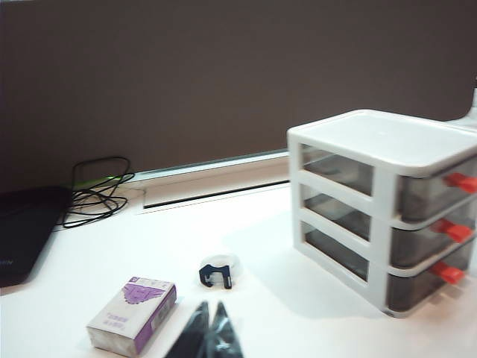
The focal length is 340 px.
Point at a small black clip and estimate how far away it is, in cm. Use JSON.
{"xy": [215, 275], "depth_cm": 38.5}
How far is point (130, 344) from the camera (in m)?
0.30
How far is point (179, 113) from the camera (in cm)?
64.7
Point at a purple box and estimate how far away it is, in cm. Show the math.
Pixel: (132, 316)
Endpoints: (111, 299), (156, 331)
Span in the image = √((156 - 111)² + (331 - 299)²) = 55 px
Real span ≈ 5.5 cm
Distance from the camera = focal length × real span / span in the image = 340 × 5.5 / 55 = 34.0 cm
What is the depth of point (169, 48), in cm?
59.2
